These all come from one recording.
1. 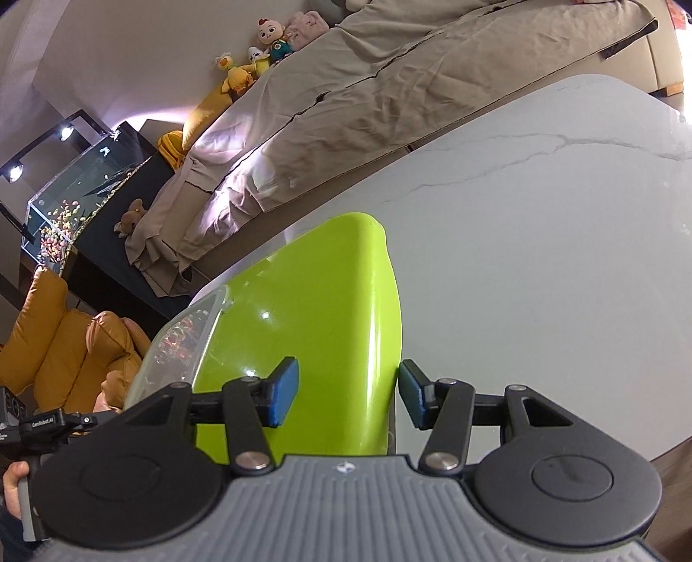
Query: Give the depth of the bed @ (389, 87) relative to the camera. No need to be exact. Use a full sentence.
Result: In this image, the depth of the bed @ (389, 87) is roughly 854 mm.
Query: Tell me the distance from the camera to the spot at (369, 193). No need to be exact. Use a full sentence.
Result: Seen from the camera, the spot at (369, 193) lies at a depth of 563 mm.
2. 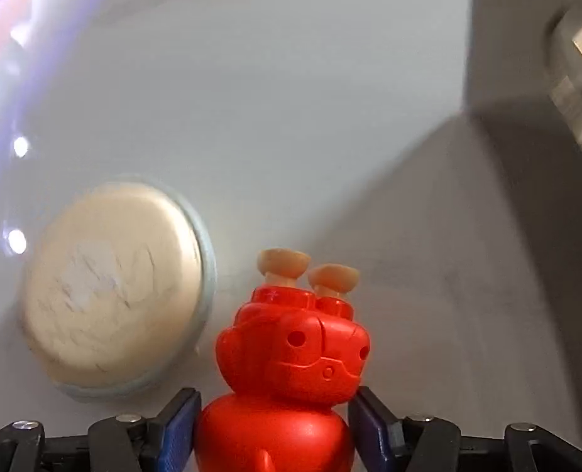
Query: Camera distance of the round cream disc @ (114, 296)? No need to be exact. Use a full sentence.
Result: From the lens, the round cream disc @ (114, 296) is about 192 mm away.
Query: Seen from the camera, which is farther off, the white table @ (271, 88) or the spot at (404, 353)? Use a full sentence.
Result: In terms of distance to the camera, between the white table @ (271, 88) and the spot at (404, 353) the larger belongs to the white table @ (271, 88).
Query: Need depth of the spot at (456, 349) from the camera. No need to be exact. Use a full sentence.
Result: The distance between the camera and the spot at (456, 349) comes out to 186 mm.
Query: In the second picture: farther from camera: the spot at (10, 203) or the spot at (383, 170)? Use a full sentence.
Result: Checking the spot at (10, 203) against the spot at (383, 170), the farther from the camera turns out to be the spot at (10, 203).
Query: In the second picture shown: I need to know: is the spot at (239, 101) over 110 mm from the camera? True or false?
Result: True.
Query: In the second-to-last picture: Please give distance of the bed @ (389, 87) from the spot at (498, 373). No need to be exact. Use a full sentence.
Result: The Euclidean distance from the bed @ (389, 87) to the spot at (498, 373) measures 931 mm.
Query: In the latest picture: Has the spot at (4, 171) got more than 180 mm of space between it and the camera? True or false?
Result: True.
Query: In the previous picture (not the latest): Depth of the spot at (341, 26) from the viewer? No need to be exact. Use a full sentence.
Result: Relative to the camera, the spot at (341, 26) sits at a depth of 1080 mm.
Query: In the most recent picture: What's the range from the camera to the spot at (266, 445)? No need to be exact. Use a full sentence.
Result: The z-distance from the camera to the spot at (266, 445) is 101 mm.
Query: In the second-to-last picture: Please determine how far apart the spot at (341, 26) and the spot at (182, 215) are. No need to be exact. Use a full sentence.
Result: Taking depth into account, the spot at (341, 26) and the spot at (182, 215) are 1171 mm apart.
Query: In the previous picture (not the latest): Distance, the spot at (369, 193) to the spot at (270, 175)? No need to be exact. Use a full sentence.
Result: From the spot at (369, 193) to the spot at (270, 175) it is 615 mm.
